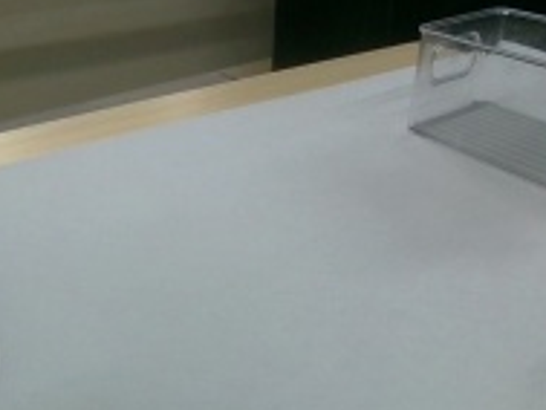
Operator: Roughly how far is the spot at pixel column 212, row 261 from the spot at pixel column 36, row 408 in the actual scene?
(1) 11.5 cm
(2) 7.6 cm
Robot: (1)
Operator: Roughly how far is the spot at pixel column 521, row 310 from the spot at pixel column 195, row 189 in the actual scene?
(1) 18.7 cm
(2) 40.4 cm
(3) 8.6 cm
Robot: (1)
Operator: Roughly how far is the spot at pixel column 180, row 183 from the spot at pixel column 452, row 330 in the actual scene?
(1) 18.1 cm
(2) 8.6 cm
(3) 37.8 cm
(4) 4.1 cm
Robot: (1)
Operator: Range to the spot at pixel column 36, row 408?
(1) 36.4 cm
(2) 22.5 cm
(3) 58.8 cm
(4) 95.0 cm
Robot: (2)
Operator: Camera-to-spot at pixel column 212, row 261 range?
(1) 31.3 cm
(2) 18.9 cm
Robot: (1)
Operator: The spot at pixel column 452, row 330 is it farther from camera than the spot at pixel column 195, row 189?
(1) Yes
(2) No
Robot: (2)
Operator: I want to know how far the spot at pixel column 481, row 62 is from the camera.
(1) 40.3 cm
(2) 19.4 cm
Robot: (1)
